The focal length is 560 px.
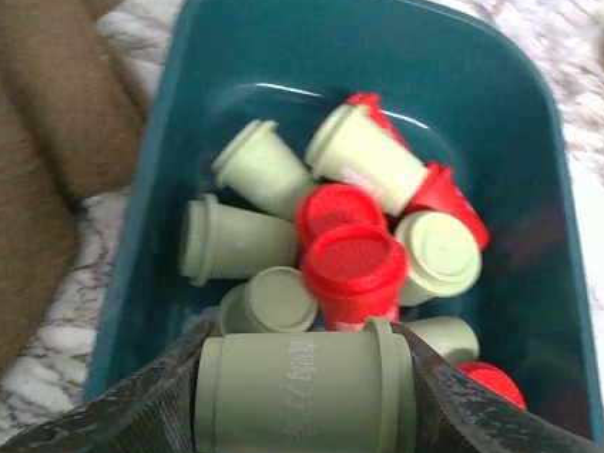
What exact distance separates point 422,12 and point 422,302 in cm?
12.9

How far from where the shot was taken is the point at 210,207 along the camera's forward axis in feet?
0.689

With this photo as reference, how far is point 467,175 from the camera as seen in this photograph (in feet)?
0.932

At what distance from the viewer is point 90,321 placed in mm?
218

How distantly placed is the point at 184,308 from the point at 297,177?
7.0 centimetres

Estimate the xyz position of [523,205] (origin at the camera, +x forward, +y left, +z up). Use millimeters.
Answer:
(240, -96, 9)

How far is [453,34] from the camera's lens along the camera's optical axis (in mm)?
257

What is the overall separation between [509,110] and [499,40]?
0.102 ft

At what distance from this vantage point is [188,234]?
0.685ft

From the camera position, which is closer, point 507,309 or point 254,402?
point 254,402

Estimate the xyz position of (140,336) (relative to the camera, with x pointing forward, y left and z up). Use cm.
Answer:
(18.6, 5.4, -3.7)

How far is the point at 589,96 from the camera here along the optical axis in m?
0.354

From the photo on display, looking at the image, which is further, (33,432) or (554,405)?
(554,405)

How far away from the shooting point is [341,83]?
28.4 centimetres

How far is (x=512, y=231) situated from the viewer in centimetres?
24.4

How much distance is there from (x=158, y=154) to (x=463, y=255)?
0.122m

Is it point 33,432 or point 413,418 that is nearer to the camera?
point 33,432
